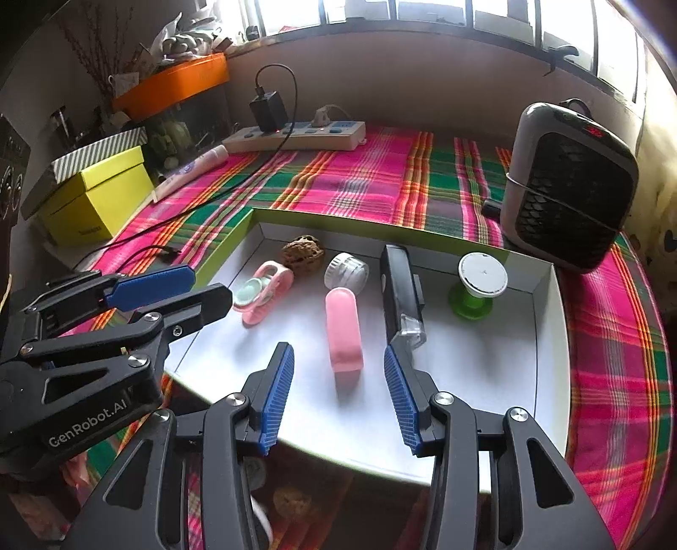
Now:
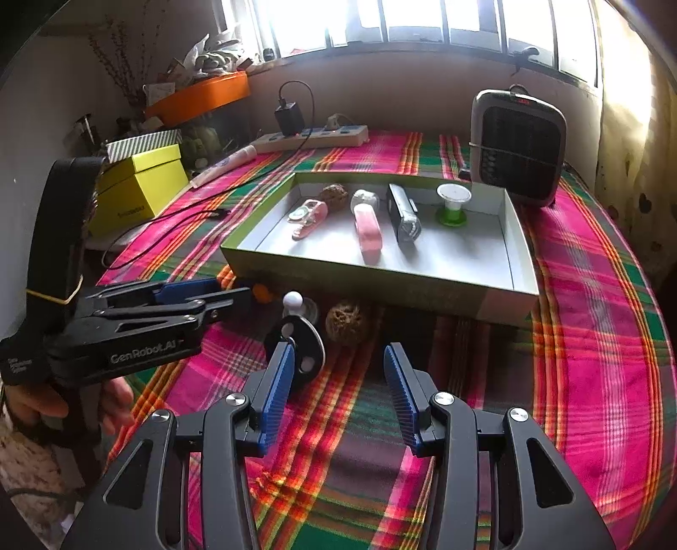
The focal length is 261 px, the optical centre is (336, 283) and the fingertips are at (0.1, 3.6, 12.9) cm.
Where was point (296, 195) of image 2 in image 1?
[257, 238]
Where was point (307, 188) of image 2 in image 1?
[272, 229]
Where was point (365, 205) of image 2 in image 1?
[344, 291]
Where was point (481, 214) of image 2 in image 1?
[509, 290]
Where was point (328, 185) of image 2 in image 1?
[297, 236]
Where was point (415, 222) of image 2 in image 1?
[419, 333]
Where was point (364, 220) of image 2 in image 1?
[339, 327]
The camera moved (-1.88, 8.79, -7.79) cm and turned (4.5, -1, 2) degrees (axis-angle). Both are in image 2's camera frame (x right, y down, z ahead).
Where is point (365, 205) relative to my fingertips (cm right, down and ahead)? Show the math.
Match in image 1: (344, 291)
Lens distortion: small
Without the rotation = (344, 291) rotated by (-4.5, 1, -2) degrees = (349, 311)
Shift in y = 311 − 205 = 106 px
Pixels from centre = 311 − 283 = 28 px
Depth = (focal length × move down − pixels from centre × move ahead) / shift = (261 × 8.79 − 28 × (-7.79)) / 106 = (2294.19 − (-218.12)) / 106 = 2512.31 / 106 = 23.7 cm
Right of the camera ≈ 2.7 cm
Down from the camera ≈ -7.3 cm
From the fingertips = (right, down, depth) − fingertips = (2.7, -7.3, 23.7) − (0.1, 3.6, 12.9) = (2.6, -10.9, 10.8) cm
If I closed now, would that point be between the fingertips? no
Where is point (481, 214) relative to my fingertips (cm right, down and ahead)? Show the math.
Match in image 1: (509, 290)
Lens distortion: too large to triangulate
Depth ≈ 24.1 cm
Right of the camera ≈ 15.5 cm
Down from the camera ≈ -7.3 cm
From the fingertips = (right, down, depth) − fingertips = (15.5, -7.3, 24.1) − (0.1, 3.6, 12.9) = (15.4, -10.9, 11.2) cm
If I closed now, would that point be between the fingertips? no
